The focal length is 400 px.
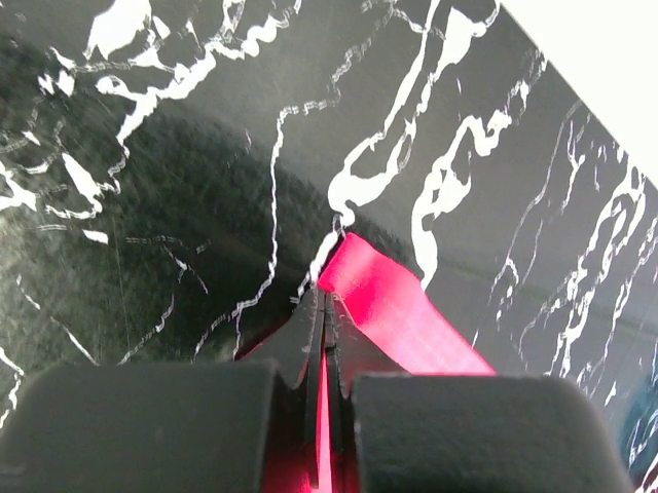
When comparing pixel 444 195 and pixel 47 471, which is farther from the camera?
pixel 444 195

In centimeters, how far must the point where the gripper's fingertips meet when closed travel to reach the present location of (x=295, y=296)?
1.1

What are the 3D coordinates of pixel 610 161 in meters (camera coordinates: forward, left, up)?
(0.221, -0.156, 0.049)

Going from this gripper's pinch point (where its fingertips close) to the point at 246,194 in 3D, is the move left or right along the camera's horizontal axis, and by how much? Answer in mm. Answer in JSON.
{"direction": "left", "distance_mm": 26}

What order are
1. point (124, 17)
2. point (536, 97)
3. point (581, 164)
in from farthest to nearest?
point (581, 164) > point (536, 97) > point (124, 17)

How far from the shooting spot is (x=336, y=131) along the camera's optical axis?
0.468ft

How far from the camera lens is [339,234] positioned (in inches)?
5.99

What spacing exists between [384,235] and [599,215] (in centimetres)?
14.9

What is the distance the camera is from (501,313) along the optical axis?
0.206 m

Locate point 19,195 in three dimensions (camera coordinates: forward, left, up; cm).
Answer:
(10.5, 8.3, 1.5)

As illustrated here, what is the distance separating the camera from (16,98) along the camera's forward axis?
0.101m

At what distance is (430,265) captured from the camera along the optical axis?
176mm

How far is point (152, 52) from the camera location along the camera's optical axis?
11.2 centimetres

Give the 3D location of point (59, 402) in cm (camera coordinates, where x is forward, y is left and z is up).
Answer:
(3.1, 2.1, -1.2)

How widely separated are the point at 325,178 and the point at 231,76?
4.5 centimetres

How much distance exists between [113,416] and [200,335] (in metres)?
0.110

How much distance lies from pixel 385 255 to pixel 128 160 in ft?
0.323

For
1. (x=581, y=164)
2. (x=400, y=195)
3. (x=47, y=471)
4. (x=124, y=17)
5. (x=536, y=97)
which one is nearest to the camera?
(x=47, y=471)

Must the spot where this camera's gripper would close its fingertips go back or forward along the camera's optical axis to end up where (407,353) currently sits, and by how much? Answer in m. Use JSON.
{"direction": "forward", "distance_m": 0.023}

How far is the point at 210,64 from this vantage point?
0.119m

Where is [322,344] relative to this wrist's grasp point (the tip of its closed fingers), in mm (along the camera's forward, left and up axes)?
(-52, 0, -4)

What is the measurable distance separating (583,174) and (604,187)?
22 millimetres

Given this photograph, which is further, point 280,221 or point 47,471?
point 280,221

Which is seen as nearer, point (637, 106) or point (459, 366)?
point (459, 366)

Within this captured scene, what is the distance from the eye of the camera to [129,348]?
0.126 meters

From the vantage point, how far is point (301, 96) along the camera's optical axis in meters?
0.134

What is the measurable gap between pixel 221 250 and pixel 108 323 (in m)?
0.041
